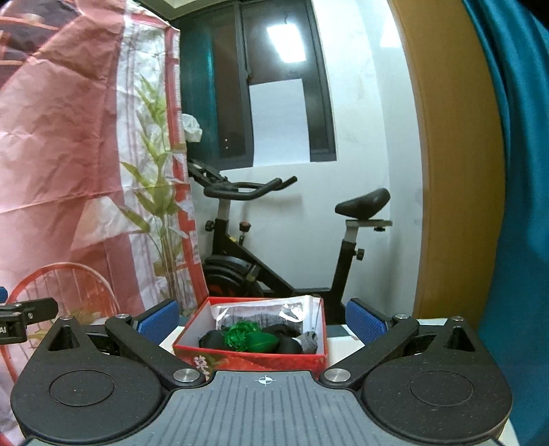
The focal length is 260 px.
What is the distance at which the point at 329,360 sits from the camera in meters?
0.55

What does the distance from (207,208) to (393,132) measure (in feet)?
3.42

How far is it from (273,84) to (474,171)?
3.922 ft

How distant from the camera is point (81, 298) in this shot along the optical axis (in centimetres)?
51.5

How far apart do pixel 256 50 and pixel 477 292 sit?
1.70m

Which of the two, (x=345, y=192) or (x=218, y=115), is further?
(x=218, y=115)

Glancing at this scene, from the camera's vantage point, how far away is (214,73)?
1.44 m

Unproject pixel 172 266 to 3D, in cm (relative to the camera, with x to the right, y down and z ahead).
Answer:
(-34.2, 10.0, 91.3)

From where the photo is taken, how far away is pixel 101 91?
0.53 meters

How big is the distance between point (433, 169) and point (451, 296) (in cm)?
41.3

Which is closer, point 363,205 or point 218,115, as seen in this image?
point 363,205

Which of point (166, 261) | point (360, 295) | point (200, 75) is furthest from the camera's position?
point (200, 75)

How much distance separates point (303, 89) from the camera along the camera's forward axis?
1.29 meters

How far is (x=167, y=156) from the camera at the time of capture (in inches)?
34.58

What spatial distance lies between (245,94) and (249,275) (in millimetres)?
1069

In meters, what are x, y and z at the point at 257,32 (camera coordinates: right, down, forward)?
(-0.041, -1.326, 1.250)

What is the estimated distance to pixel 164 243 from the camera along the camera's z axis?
2.877 ft

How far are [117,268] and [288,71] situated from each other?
4.506ft

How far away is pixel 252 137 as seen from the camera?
143.9cm

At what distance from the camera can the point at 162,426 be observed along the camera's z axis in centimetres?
4.1

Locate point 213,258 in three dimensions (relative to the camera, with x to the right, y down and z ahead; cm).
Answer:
(-23.9, 8.8, 119.8)

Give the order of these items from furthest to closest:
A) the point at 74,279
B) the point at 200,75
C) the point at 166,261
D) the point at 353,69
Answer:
the point at 200,75 > the point at 353,69 > the point at 166,261 > the point at 74,279

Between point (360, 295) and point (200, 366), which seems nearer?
point (200, 366)
